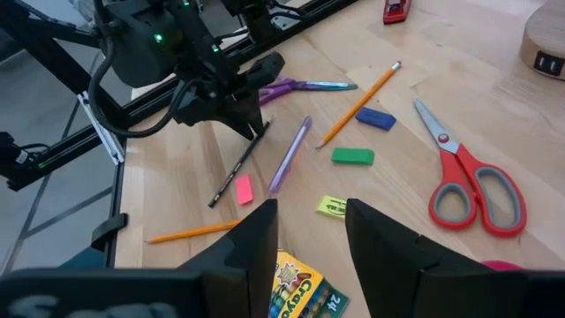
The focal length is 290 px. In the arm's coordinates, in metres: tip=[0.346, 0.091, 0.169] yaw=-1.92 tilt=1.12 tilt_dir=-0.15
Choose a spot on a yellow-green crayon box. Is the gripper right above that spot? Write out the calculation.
Yellow-green crayon box: pixel (305, 284)
Where the gripper would land: (380, 316)
Gap right in the image: about -0.054 m
Gap up in the image: about 0.023 m
Image right, in the arm's axes = (cos(yaw), sin(yaw)) = (cos(-1.92), sin(-1.92)) = (-0.342, -0.940)
Image up, in the arm's axes = (-sin(yaw), cos(yaw)) = (0.940, -0.342)
Move = gap right * image right + gap up * image up = -0.054 * (-0.342, -0.940) + 0.023 * (0.940, -0.342) = (0.040, 0.043) m
Target = tip + move = (0.346, 0.091) + (0.040, 0.043) = (0.386, 0.134) m
Distance to move = sqrt(0.040^2 + 0.043^2) = 0.059 m
Lined up (within 0.02 m)? 0.059 >= 0.02, so no
